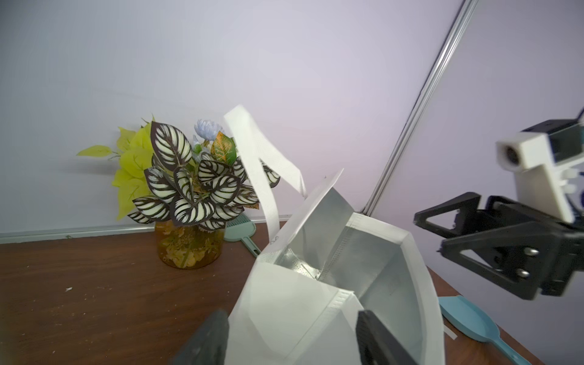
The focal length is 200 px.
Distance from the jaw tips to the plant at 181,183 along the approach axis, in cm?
19.0 cm from the fingertips.
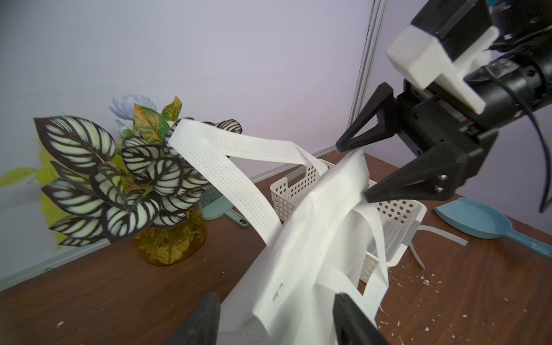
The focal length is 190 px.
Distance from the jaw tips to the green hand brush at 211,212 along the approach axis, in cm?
36.6 cm from the fingertips.
